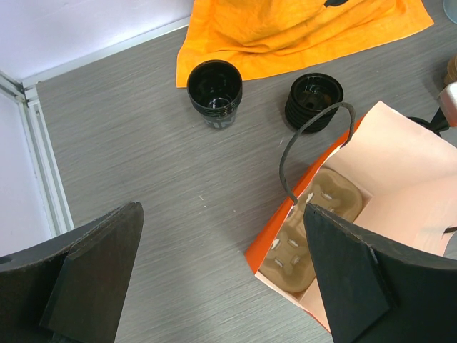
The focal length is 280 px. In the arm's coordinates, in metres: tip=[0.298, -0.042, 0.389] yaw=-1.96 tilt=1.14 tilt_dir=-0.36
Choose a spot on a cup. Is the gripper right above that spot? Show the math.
Cup: pixel (215, 85)
Spot straight below the gripper: (236, 236)
Error right in the picture ≈ -0.034 m
Error up in the picture ≈ 0.259 m
Picture right, in the arm's axes = (cos(yaw), sin(yaw)) = (cos(-1.96), sin(-1.96)) = (-0.379, -0.925)
Picture up, in the arm's axes = (-sin(yaw), cos(yaw)) = (0.925, -0.379)
Move = error right × picture right + error up × picture up = -0.034 × (-0.379, -0.925) + 0.259 × (0.925, -0.379) = (0.252, -0.067) m
Target = tip + move = (0.298, -0.042) + (0.252, -0.067) = (0.550, -0.109) m
Distance to move = √(0.252² + (-0.067)²) = 0.261 m
Lined up (within 0.02 m)? 0.261 ≥ 0.02, so no
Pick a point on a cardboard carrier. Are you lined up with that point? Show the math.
Cardboard carrier: pixel (389, 181)
Spot straight below the gripper: (236, 236)
Error right in the picture ≈ 0.207 m
Error up in the picture ≈ 0.062 m
Picture right, in the arm's axes = (cos(yaw), sin(yaw)) = (cos(-1.96), sin(-1.96)) = (-0.379, -0.925)
Picture up, in the arm's axes = (-sin(yaw), cos(yaw)) = (0.925, -0.379)
Move = error right × picture right + error up × picture up = 0.207 × (-0.379, -0.925) + 0.062 × (0.925, -0.379) = (-0.021, -0.215) m
Target = tip + move = (0.298, -0.042) + (-0.021, -0.215) = (0.277, -0.257) m
Distance to move = √((-0.021)² + (-0.215)²) = 0.216 m
Lined up (within 0.02 m)? 0.216 ≥ 0.02, so no
